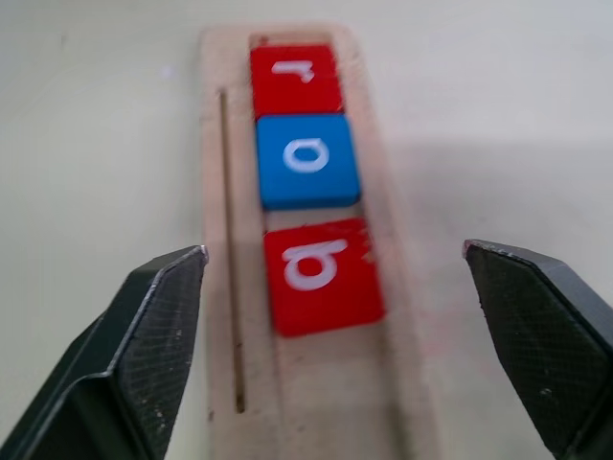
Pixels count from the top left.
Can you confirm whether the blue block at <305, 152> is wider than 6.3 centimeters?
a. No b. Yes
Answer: a
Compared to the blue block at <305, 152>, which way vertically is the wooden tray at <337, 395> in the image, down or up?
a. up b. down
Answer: b
